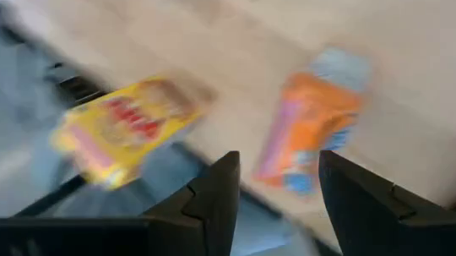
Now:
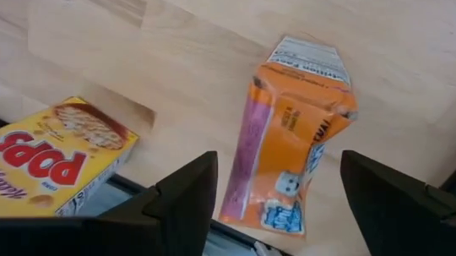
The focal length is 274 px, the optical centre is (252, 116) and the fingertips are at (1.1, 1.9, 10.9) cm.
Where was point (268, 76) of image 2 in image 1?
[300, 81]
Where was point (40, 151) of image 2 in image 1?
[136, 112]
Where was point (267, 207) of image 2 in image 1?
[288, 172]
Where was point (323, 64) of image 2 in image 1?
[349, 75]
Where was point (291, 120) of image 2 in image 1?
[310, 114]
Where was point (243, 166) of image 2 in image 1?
[273, 142]
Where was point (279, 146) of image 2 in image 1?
[298, 131]
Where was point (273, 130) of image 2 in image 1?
[296, 120]
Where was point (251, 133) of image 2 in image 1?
[281, 119]
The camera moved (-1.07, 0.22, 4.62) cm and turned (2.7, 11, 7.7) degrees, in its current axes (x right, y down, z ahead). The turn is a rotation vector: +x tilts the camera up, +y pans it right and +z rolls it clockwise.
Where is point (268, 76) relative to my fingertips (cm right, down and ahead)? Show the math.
In image 1: (300, 81)
Lens distortion: small
Without the rotation = (300, 81) rotated by (-2.7, -11, -7.7) degrees = (243, 92)
Shift in x = 243 - 268 = -25 px
Pixels from centre = 243 - 252 = -9 px
Depth = (focal length · move right - pixels from centre · move ahead) / shift = (274 · (-1.07) - (-9) · 4.62) / (-25) = (-293.18 - (-41.58)) / (-25) = -251.6 / (-25) = 10.1 cm
Right of the camera = (x - centre x) · depth / focal length = (268 - 252) · 10.1 / 274 = 0.6 cm
Down from the camera = (y - centre y) · depth / focal length = (76 - 116) · 10.1 / 274 = -1.5 cm
Offset = (right, down, depth) - fingertips = (0.6, -1.5, 10.1) - (1.1, 1.9, 10.9) = (-0.5, -3.4, -0.8) cm
Is that point where the fingertips would close? no
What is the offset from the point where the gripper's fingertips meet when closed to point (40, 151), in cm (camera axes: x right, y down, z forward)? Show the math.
In image 1: (136, 112)
Lens distortion: small
Without the rotation = (136, 112) rotated by (-2.7, -11, -7.7) degrees = (69, 146)
Shift in x = 69 - 40 = 29 px
Pixels from centre = 69 - 252 = -183 px
Depth = (focal length · move right - pixels from centre · move ahead) / shift = (274 · (-1.07) - (-183) · 4.62) / 29 = (-293.18 - (-845.46)) / 29 = 552.28 / 29 = 19.0 cm
Right of the camera ≈ -14.9 cm
Down from the camera ≈ 2.5 cm
Offset = (right, down, depth) - fingertips = (-14.9, 2.5, 19.0) - (1.1, 1.9, 10.9) = (-16.0, 0.6, 8.1) cm
Is that point where the fingertips would close? no
